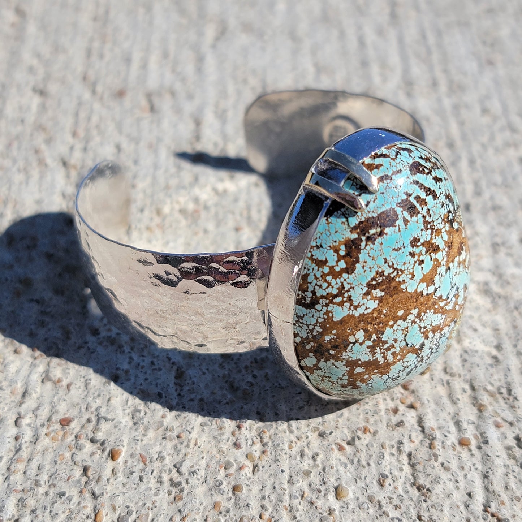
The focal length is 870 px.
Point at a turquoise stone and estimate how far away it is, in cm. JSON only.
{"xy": [383, 277], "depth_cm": 13.7}
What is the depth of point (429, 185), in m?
0.143
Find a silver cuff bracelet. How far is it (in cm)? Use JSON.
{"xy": [320, 262], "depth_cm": 13.6}
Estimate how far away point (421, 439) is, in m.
0.158
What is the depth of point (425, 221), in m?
0.141
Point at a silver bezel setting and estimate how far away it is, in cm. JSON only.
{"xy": [301, 246], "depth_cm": 13.6}
